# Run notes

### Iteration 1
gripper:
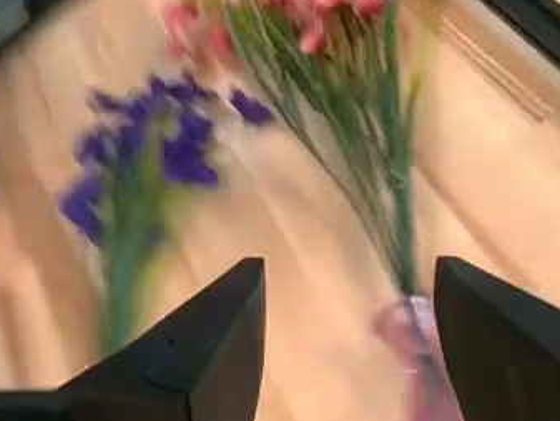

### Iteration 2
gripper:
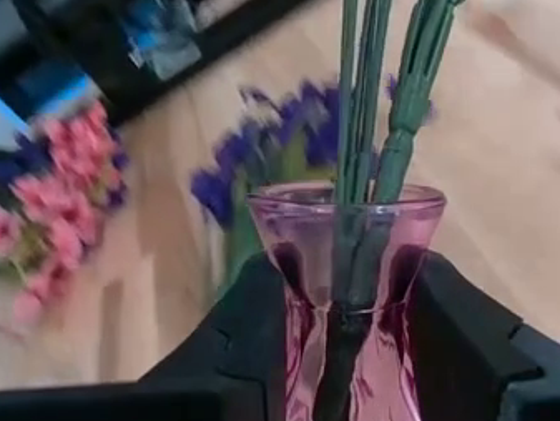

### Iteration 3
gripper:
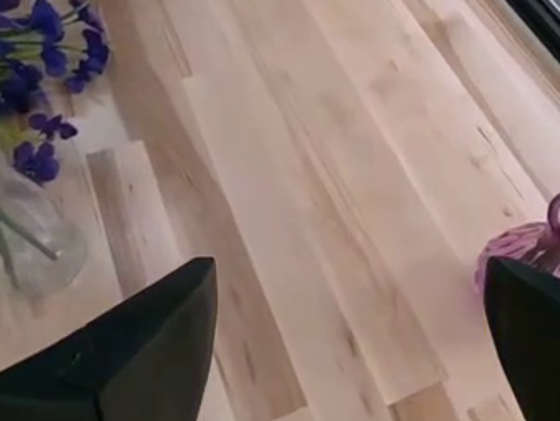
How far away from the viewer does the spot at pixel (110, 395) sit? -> 6.2 cm
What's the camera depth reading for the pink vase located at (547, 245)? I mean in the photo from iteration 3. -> 28.7 cm
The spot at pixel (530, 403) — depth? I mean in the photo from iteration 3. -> 8.8 cm
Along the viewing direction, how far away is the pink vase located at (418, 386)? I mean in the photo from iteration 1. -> 27.3 cm
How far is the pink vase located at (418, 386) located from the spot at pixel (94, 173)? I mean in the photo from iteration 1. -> 25.2 cm
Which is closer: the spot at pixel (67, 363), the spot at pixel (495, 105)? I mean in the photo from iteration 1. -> The spot at pixel (495, 105)
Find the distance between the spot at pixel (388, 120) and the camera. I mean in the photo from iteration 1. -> 31.2 cm
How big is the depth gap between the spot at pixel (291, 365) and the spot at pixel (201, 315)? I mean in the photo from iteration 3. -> 25.0 cm
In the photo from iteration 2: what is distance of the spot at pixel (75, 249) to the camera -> 40.7 cm
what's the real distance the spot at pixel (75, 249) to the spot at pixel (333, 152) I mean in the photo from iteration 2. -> 20.9 cm
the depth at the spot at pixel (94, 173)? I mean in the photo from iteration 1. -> 37.9 cm
